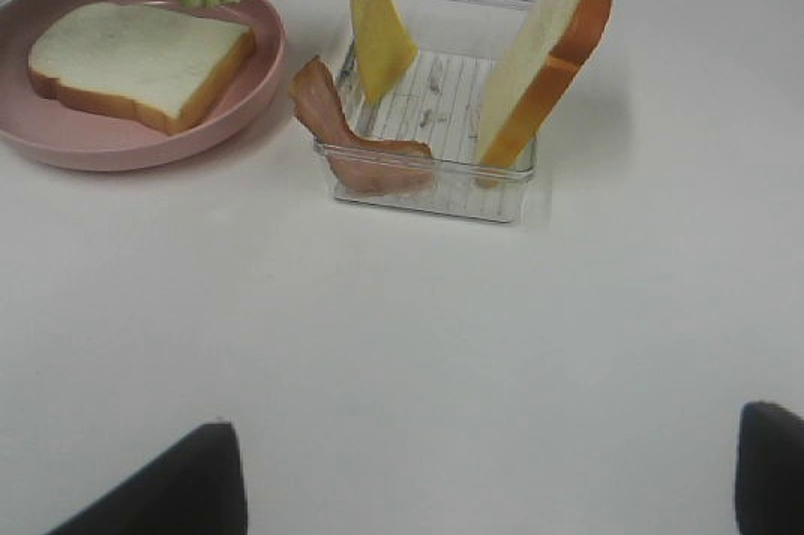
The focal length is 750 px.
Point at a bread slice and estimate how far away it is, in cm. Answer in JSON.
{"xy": [152, 65], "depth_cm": 50.4}
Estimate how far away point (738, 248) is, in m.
0.474
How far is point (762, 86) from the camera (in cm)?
58.2
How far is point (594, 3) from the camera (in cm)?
41.3
